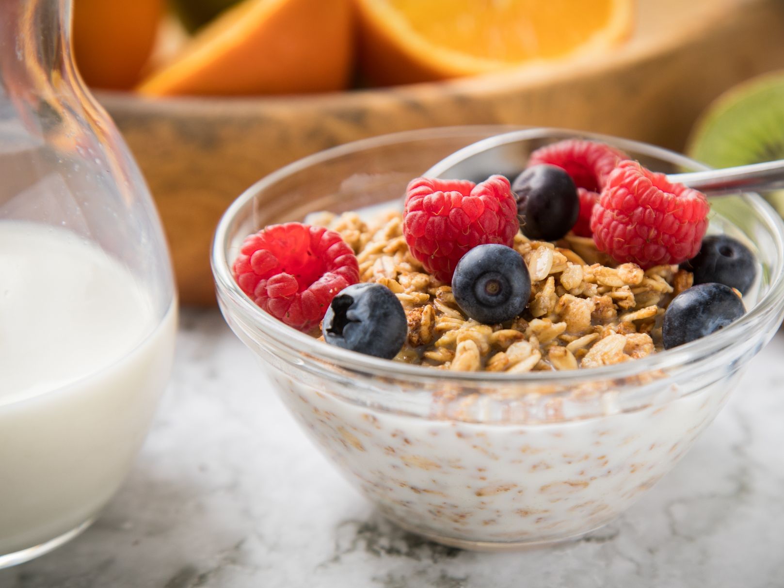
Need depth of the blueberry at x=699, y=312 from the camera. [cm] Format: JSON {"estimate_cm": 22.9}
Work out whether the spot at x=405, y=542 or the bowl rim at x=389, y=367 is the more distant one. Format: JSON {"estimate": "spot at x=405, y=542"}
The bowl rim at x=389, y=367 to the raspberry at x=295, y=271, how far (cm)? Format: JSON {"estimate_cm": 3.8}
need distance the spot at x=538, y=194 to the blueberry at x=699, y=312
[cm] Format: JSON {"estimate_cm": 4.1}
Estimate depth: the raspberry at x=295, y=271. [cm] Format: JSON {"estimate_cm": 24.1}
Give the depth of the spot at x=261, y=119 relative to the camera. [cm] Format: JSON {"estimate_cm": 31.0}
Is the spot at x=253, y=386 or is the spot at x=538, y=194 the farther one from the camera? Format: JSON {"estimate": "spot at x=253, y=386"}
